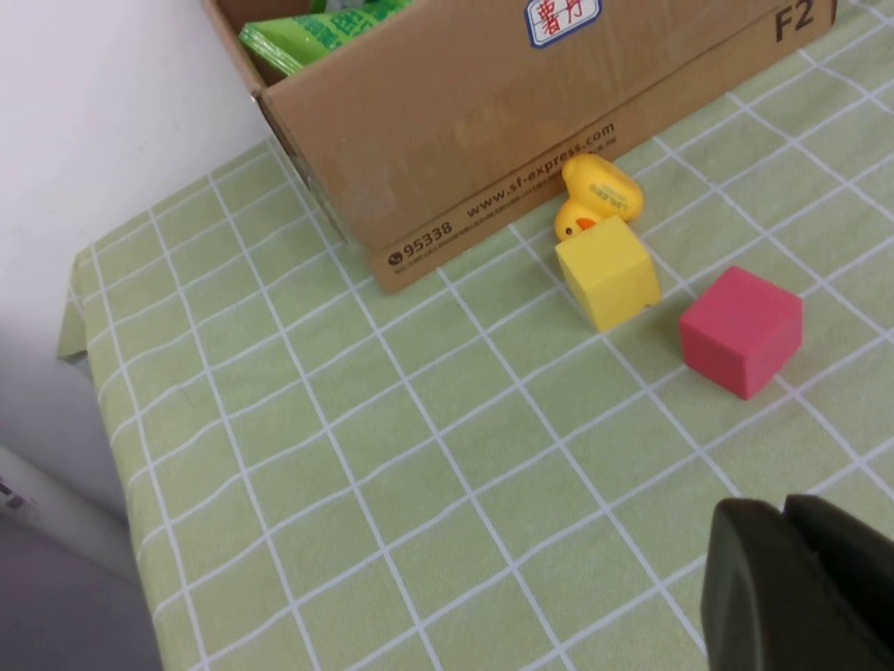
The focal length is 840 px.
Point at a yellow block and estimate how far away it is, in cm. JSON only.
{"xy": [606, 264], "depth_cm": 41.7}
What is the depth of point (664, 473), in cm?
38.8
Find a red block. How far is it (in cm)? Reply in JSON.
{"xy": [743, 329], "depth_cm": 37.4}
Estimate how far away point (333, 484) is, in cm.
43.9
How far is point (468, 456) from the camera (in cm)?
42.4
